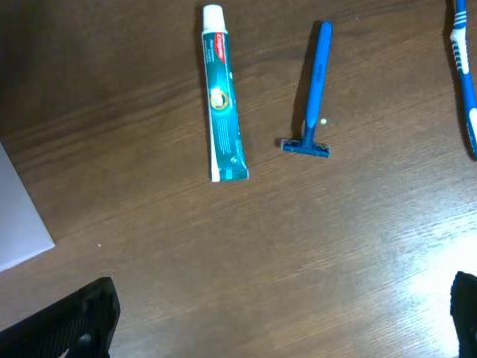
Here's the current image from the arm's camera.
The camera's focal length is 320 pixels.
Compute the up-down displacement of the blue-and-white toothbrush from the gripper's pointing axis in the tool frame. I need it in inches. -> 3 up
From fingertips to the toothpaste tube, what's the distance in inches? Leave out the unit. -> 8
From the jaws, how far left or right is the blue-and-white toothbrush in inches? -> 6 to the right
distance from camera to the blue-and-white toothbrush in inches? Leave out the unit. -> 11
